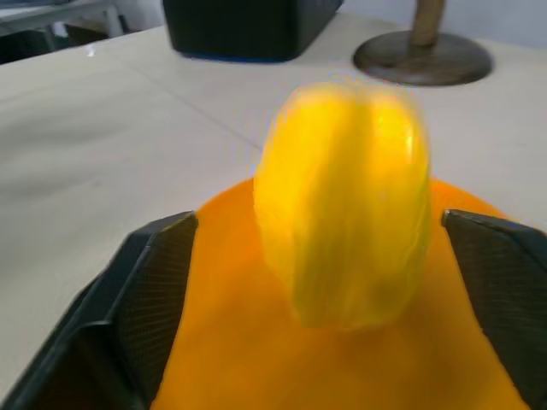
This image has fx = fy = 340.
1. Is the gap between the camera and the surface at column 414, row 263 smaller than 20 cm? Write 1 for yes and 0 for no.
1
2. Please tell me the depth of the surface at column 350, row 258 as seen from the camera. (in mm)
103 mm
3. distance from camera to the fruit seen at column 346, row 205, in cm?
10.1 cm
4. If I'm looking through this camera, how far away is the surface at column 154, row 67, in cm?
47.4 cm
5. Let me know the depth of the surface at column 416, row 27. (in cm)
41.5 cm
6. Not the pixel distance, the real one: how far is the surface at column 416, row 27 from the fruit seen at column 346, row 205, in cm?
41.5 cm
